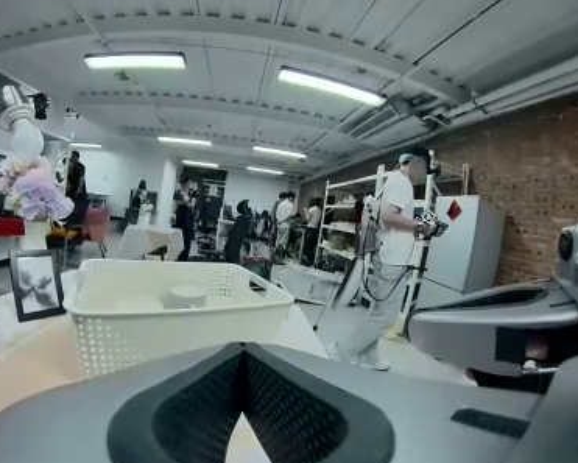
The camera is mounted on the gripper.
(1) how far apart the spot at (287, 328) and the spot at (399, 134)
(in m)
Solution: 3.8 m
(2) How far from the camera would you say the spot at (287, 328) is? (in m)
Solution: 0.6 m
(3) depth from camera for the spot at (408, 109)
(in m)
Solution: 2.8 m
(4) how far away is the spot at (145, 167) from the camera in this shot
(in m)
Solution: 4.2 m
(5) Can you measure the spot at (145, 167) to the spot at (80, 335)? (in m)
Solution: 5.1 m
